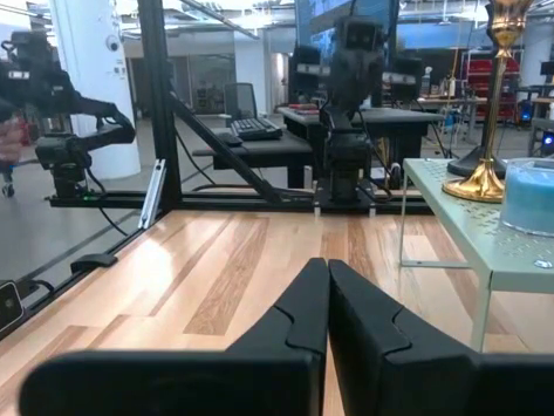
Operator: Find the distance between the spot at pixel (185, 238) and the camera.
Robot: 25.8 in
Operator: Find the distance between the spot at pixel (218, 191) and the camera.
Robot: 33.0 in
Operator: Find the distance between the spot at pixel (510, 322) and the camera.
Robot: 15.4 in
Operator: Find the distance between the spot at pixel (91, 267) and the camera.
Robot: 21.9 in
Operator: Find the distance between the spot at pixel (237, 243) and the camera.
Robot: 24.6 in
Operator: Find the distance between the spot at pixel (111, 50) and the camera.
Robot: 130.9 in
